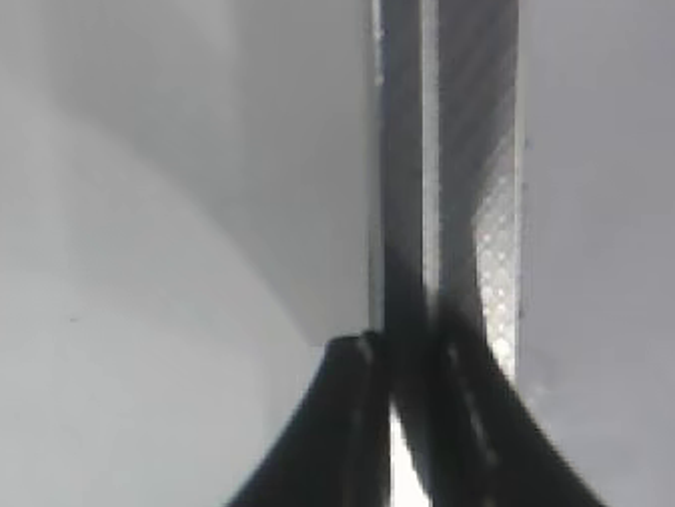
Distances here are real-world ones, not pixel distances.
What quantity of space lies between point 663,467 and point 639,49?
59mm

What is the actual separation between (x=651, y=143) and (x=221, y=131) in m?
0.053

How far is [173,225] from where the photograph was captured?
0.427ft

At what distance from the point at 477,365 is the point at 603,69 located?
35 mm

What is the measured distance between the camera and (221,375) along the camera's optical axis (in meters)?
0.141

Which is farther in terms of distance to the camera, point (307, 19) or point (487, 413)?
point (307, 19)

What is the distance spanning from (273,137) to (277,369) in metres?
0.035

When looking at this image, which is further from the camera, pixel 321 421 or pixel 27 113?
pixel 27 113

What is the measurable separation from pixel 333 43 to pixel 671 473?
2.84 inches

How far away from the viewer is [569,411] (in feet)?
0.418

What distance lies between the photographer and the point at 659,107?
0.108 meters

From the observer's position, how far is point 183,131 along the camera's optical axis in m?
0.124

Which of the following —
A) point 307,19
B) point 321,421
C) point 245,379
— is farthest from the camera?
point 245,379

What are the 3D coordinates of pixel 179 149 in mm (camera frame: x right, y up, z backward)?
(-20, 13, -125)

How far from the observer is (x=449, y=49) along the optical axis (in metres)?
0.094

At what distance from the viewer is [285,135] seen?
125 mm

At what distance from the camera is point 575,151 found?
0.360 feet

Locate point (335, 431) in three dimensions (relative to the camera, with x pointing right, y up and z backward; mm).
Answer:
(0, -16, -94)

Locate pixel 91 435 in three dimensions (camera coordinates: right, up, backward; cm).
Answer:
(-3.4, -2.5, -14.5)

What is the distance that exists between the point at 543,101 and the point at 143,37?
0.049 metres

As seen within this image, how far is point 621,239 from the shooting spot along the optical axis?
0.116m

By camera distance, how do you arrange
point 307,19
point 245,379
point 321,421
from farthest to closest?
point 245,379
point 307,19
point 321,421
